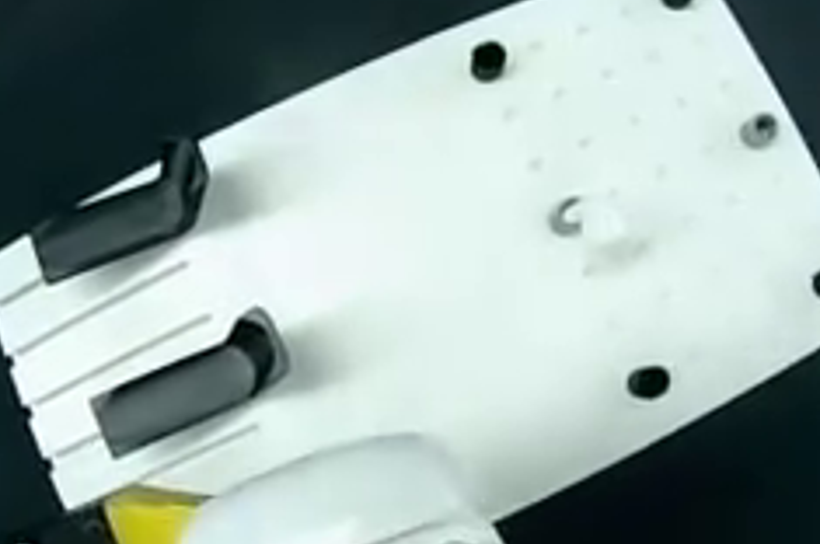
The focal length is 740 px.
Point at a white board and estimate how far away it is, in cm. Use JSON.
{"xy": [382, 207], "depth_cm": 24.2}
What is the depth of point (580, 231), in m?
0.241
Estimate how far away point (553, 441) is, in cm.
23.7
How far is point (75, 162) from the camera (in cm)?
24.8
